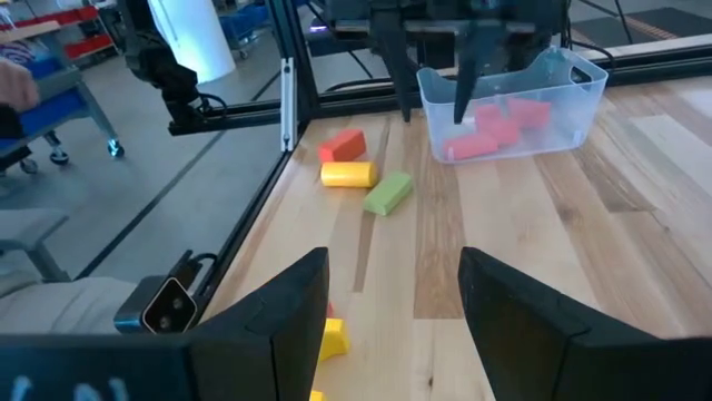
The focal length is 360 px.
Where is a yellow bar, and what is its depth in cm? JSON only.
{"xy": [354, 174], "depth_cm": 41.9}
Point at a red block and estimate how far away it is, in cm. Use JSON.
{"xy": [530, 111], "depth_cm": 38.9}
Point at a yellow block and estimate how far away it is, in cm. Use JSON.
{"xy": [335, 343], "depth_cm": 25.6}
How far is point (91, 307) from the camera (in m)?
0.62
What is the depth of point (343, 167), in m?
0.43
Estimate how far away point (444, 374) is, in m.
0.24
